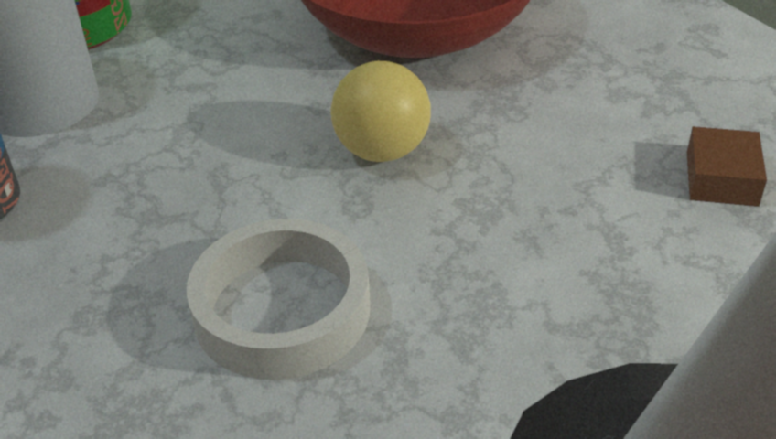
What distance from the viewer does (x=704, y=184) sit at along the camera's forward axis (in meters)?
0.581

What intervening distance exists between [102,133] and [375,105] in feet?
0.652

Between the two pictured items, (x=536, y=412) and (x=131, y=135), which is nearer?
(x=536, y=412)

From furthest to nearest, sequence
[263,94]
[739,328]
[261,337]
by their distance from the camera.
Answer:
[263,94]
[261,337]
[739,328]

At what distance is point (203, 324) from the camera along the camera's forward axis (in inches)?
19.50

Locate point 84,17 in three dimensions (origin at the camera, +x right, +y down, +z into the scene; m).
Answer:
(-0.220, -0.146, 0.715)

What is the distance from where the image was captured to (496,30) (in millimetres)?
682

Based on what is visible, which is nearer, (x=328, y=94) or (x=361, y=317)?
(x=361, y=317)

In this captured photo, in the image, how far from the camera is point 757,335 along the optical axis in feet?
0.712

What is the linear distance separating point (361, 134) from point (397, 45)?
102 millimetres

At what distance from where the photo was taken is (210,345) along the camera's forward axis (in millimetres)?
501

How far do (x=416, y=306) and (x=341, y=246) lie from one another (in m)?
0.052

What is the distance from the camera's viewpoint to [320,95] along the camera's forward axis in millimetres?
684

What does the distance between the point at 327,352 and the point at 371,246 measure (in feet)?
0.299

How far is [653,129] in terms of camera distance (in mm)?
644

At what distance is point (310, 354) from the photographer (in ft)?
1.612

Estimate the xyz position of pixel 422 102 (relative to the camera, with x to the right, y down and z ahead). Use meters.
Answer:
(0.021, -0.071, 0.597)

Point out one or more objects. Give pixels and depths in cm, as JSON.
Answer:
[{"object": "block", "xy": [726, 166], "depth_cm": 58.1}]
